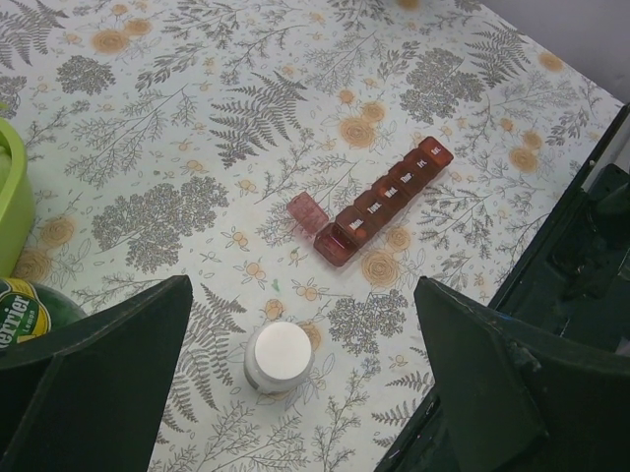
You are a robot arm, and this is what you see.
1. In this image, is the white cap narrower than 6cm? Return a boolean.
true
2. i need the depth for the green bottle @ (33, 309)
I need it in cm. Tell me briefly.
It's 22.0cm away.
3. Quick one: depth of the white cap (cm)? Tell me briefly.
It's roughly 25.9cm from the lens.
